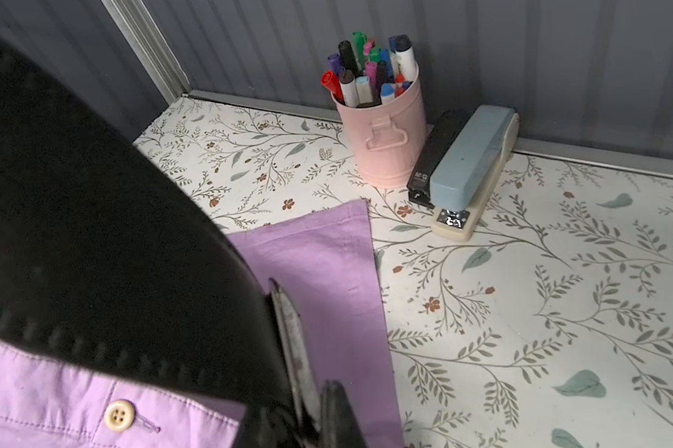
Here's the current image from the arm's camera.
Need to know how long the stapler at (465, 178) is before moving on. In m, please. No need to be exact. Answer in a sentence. In real life, the stapler at (465, 178) is about 0.14 m long.
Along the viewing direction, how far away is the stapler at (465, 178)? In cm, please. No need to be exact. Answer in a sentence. The stapler at (465, 178) is at a depth of 37 cm.
